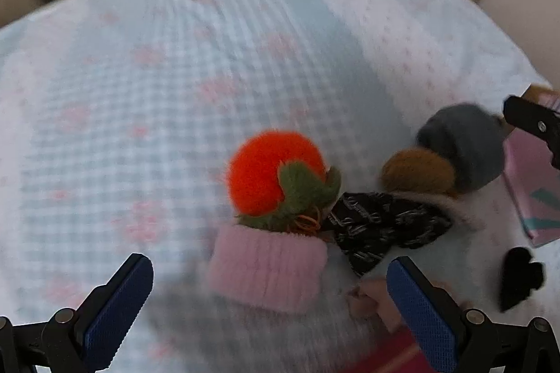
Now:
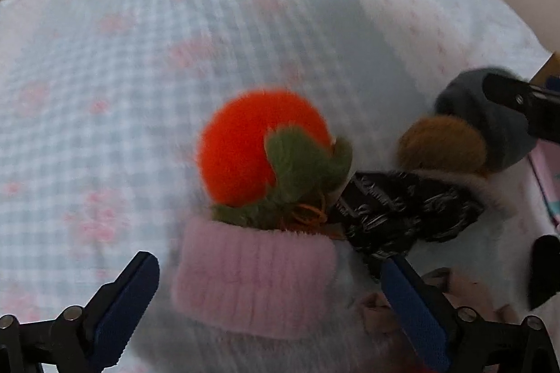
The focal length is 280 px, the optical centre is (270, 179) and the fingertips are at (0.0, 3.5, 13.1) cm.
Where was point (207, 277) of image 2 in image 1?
[233, 265]
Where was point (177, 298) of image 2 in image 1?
[211, 281]
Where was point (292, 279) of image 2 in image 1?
[295, 268]
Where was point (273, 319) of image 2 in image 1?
[280, 295]
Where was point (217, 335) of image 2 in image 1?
[235, 312]
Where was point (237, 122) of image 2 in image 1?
[258, 156]
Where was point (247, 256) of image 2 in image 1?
[262, 250]
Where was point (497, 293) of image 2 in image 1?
[467, 295]
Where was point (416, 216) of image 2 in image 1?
[390, 227]
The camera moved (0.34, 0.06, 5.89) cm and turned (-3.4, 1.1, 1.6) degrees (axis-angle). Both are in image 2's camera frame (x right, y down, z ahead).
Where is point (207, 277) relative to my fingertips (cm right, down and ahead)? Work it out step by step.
In image 1: (233, 265)
Lens distortion: small
Without the rotation = (233, 265) rotated by (3.4, -1.1, -1.6) degrees = (230, 248)
Disparity in y = 248 - 277 = -29 px
Pixels from centre = 248 - 179 = 69 px
Depth = (focal length * move down - pixels from centre * move ahead) / disparity = (280 * 0.06 - 69 * 5.89) / (-29) = (16.8 - 406.41) / (-29) = -389.61 / (-29) = 13.4 cm
Right of the camera ≈ -3.2 cm
Down from the camera ≈ 5.0 cm
Offset = (right, down, depth) - fingertips = (-3.2, 5.0, 13.4) - (0.0, 3.5, 13.1) = (-3.2, 1.5, 0.3) cm
Is that point where the fingertips would close? maybe
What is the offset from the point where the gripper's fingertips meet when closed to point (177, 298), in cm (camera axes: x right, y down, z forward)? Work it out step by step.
In image 1: (211, 281)
Lens distortion: too large to triangulate
Depth by eye ≈ 13.0 cm
Right of the camera ≈ -4.8 cm
Down from the camera ≈ 6.2 cm
Offset = (right, down, depth) - fingertips = (-4.8, 6.2, 13.0) - (0.0, 3.5, 13.1) = (-4.8, 2.7, -0.1) cm
Is that point where the fingertips would close? no
